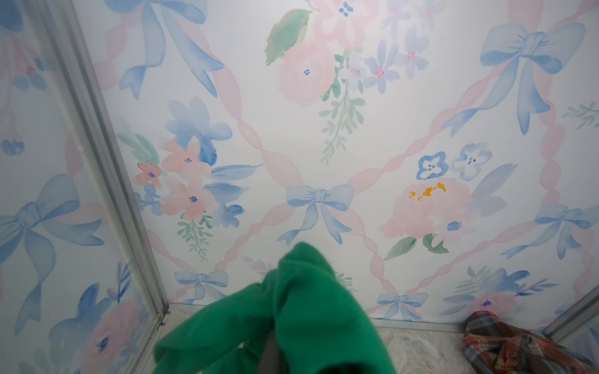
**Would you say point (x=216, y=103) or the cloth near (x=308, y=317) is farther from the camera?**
point (x=216, y=103)

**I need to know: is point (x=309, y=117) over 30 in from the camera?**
No

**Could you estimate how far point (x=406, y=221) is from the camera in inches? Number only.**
18.8

